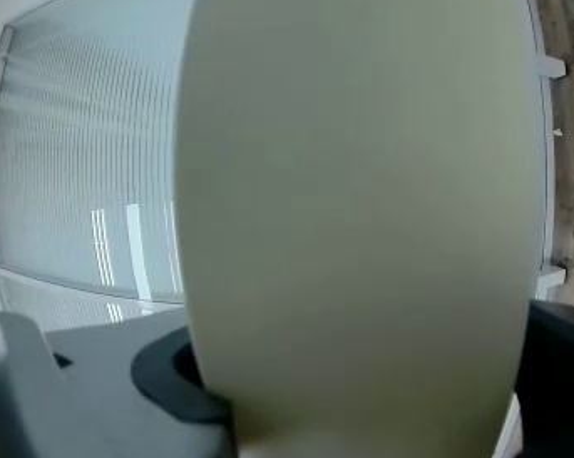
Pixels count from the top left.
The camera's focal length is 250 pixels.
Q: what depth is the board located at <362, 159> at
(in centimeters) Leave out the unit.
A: 5.8
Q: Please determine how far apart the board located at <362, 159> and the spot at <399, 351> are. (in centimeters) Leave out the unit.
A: 5.7
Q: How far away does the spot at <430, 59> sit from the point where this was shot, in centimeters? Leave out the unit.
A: 4.8
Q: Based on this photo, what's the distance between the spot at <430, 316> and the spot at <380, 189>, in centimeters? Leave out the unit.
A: 4.1
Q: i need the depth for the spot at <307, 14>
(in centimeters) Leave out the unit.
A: 5.2
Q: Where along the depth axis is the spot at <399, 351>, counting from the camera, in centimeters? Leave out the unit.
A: 6.9
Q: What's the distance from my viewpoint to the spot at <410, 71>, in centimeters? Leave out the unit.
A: 5.0
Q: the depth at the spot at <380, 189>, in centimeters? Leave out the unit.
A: 5.9
